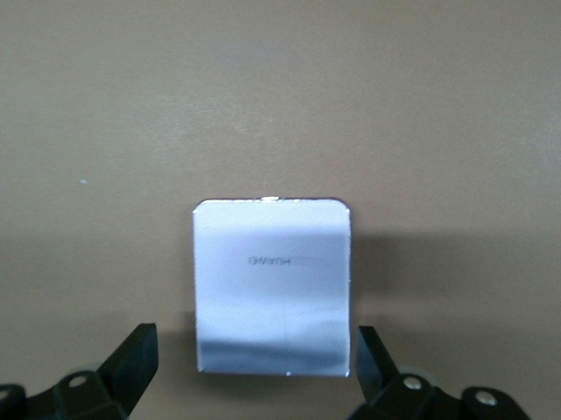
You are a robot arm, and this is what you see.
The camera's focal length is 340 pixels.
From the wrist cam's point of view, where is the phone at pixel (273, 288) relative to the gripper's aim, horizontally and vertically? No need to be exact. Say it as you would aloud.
Right six millimetres / up twenty-four millimetres.

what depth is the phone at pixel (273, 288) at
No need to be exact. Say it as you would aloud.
One hundred fifty-eight millimetres.

